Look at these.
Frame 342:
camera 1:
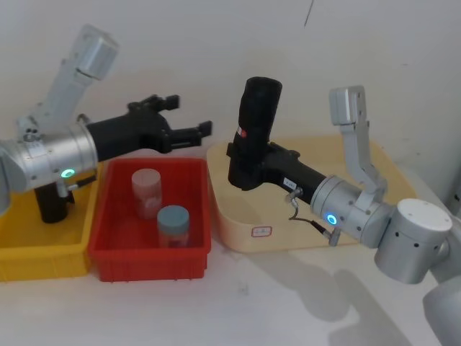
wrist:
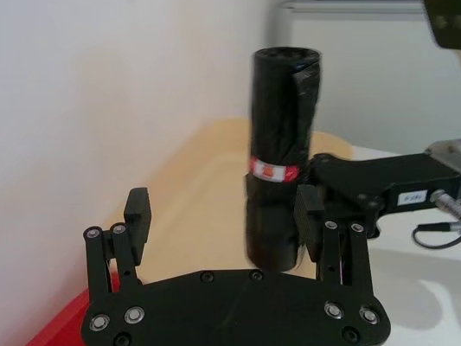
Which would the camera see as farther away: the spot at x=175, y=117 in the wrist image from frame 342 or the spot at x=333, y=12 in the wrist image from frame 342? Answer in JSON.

{"result": "spot at x=333, y=12 in the wrist image from frame 342"}

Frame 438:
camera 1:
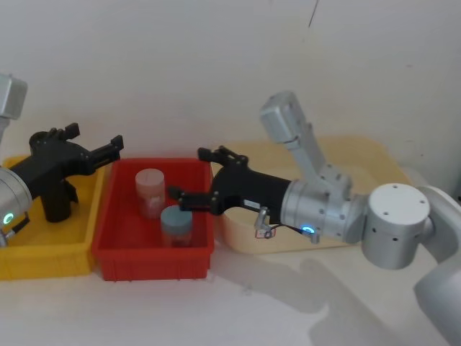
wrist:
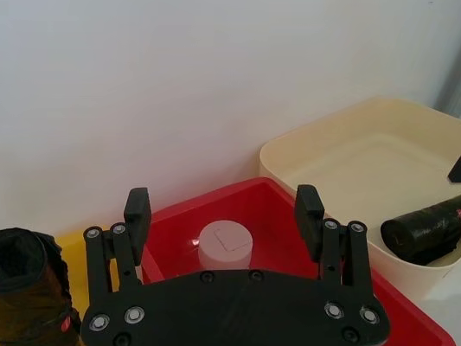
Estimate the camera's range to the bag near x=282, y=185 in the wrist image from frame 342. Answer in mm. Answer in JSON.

{"result_mm": 232}

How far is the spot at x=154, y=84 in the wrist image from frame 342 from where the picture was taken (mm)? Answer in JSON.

{"result_mm": 458}

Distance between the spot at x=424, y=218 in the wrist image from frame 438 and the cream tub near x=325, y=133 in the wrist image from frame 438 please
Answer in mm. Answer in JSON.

{"result_mm": 198}

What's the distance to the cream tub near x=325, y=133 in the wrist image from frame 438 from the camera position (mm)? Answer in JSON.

{"result_mm": 561}

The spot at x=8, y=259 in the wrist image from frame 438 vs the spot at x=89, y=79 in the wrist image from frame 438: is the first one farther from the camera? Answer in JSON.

{"result": false}

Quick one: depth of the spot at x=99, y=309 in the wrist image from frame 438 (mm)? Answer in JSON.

{"result_mm": 104}

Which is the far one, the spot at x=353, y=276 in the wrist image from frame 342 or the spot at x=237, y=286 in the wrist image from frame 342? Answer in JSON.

{"result": "spot at x=353, y=276 in the wrist image from frame 342"}

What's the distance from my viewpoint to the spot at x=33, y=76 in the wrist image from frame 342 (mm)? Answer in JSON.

{"result_mm": 292}

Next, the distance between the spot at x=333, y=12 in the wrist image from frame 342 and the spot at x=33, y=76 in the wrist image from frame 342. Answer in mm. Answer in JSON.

{"result_mm": 713}

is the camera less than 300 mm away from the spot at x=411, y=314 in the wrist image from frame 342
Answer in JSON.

{"result": false}

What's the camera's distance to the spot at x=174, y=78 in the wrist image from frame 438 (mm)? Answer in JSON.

{"result_mm": 326}

